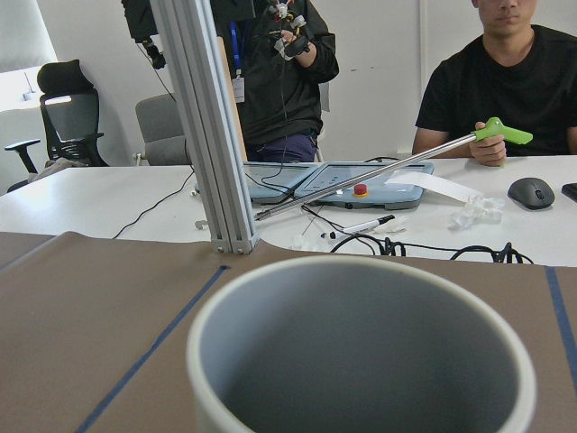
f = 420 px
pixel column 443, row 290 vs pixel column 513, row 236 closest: Pixel column 443, row 290.
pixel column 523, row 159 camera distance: 1.037 metres.
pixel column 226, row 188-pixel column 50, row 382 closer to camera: Pixel column 50, row 382.
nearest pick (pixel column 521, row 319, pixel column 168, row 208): Pixel column 521, row 319.
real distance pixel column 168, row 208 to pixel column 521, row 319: 0.804 metres.
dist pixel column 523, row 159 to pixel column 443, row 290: 1.065 metres.
